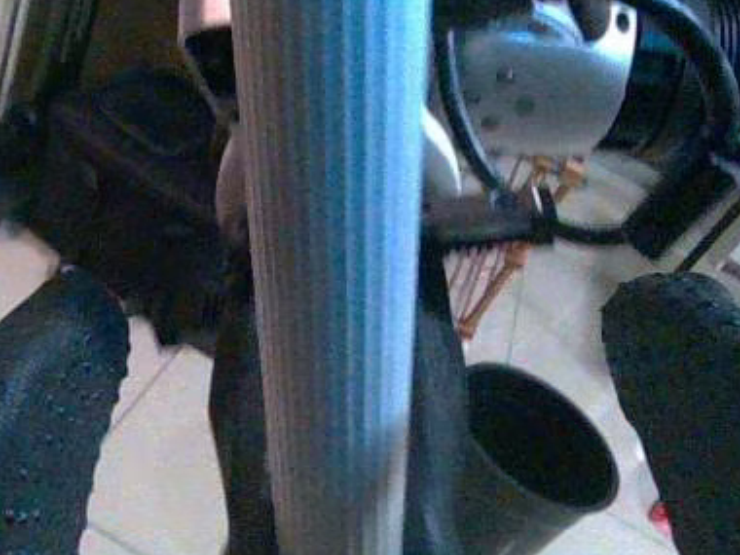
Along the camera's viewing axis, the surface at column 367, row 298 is 81 mm out.
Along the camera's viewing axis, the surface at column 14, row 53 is 1186 mm out.
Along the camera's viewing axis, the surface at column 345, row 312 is 81 mm out.
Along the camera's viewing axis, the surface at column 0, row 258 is 1072 mm out.
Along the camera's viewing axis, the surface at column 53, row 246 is 1118 mm out.
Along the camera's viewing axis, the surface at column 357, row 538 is 102 mm out.
